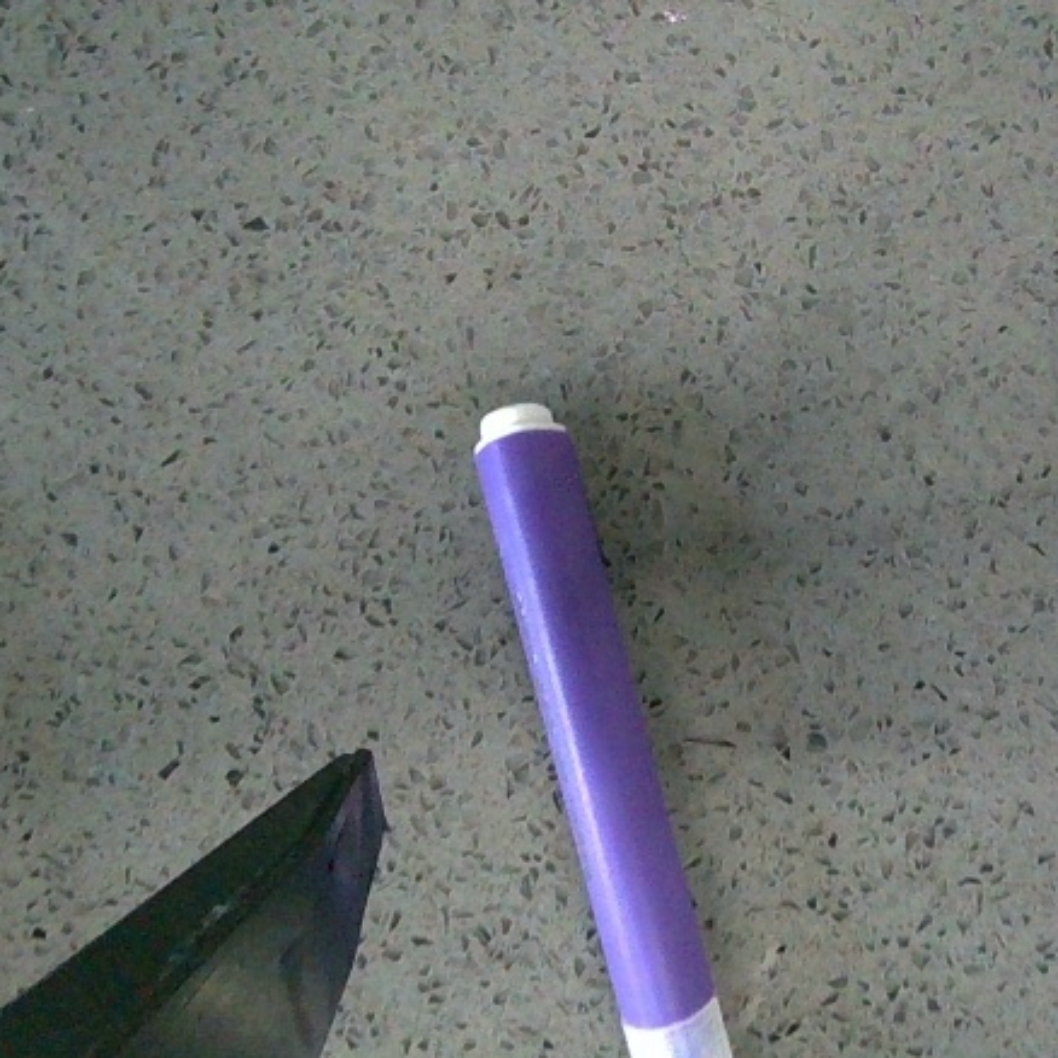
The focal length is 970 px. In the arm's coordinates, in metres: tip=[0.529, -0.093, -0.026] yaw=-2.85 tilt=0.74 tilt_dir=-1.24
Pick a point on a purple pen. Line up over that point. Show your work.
Purple pen: pixel (525, 457)
Going straight down, the gripper lands at: (732, 796)
Error right in the image ≈ -0.034 m
Error up in the image ≈ 0.051 m
Image right, in the arm's axes = (cos(yaw), sin(yaw)) = (cos(-2.85), sin(-2.85)) = (-0.958, -0.287)
Image up, in the arm's axes = (-sin(yaw), cos(yaw)) = (0.287, -0.958)
Move = error right * image right + error up * image up = -0.034 * (-0.958, -0.287) + 0.051 * (0.287, -0.958) = (0.047, -0.039) m
Goal = tip + move = (0.529, -0.093) + (0.047, -0.039) = (0.576, -0.132) m
Distance to move = sqrt(0.047^2 + (-0.039)^2) = 0.061 m
Lined up before moving (within 0.02 m)? 0.061 >= 0.02, so no
